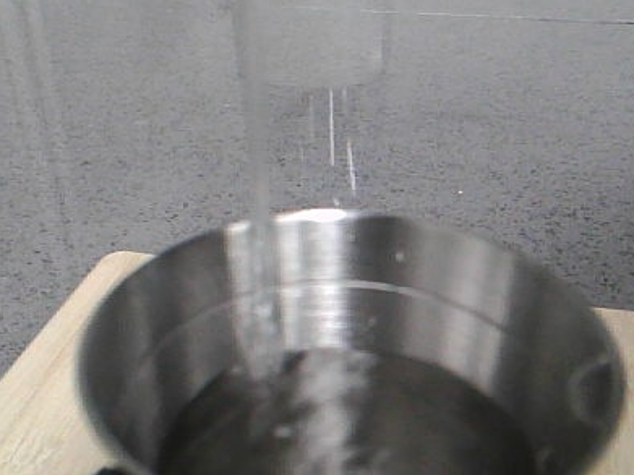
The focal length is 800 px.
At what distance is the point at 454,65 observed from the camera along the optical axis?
621 mm

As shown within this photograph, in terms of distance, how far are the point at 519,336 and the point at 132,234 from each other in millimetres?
307

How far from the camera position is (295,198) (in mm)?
438

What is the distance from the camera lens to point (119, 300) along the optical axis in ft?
0.389

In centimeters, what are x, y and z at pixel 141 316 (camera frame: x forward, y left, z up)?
(12.3, 2.7, -1.2)

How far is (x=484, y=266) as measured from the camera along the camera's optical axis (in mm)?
133

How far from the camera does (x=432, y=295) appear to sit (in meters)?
0.140

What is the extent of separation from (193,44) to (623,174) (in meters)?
0.368

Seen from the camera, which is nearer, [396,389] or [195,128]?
[396,389]

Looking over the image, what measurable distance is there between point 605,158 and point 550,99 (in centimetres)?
9.5

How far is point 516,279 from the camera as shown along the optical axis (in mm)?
129

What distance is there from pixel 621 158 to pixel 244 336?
39.9cm

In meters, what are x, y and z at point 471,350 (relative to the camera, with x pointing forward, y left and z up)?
(0.136, -0.026, -0.019)

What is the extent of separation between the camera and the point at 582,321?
11.5 cm

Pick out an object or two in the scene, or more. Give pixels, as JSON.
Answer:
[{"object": "thin stream", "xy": [248, 81]}]

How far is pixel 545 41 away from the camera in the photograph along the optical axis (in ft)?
2.206

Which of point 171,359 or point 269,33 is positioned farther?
point 269,33

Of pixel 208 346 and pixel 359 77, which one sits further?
pixel 359 77
